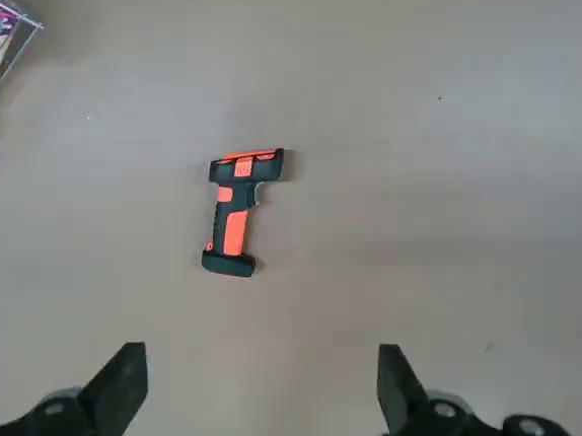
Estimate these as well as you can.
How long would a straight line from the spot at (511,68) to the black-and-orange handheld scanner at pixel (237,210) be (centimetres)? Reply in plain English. Measured in 3D, the distance from the spot at (511,68) to the black-and-orange handheld scanner at pixel (237,210) is 43.1 cm.
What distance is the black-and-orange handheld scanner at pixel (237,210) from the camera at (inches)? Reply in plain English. The z-distance from the camera to the black-and-orange handheld scanner at pixel (237,210) is 21.9 in.
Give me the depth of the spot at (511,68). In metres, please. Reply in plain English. Looking through the camera, the spot at (511,68) is about 0.551 m away.
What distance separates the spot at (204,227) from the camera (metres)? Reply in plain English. The z-distance from the camera to the spot at (204,227) is 0.597 m.
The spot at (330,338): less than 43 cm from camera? No
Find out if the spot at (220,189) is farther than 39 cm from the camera Yes
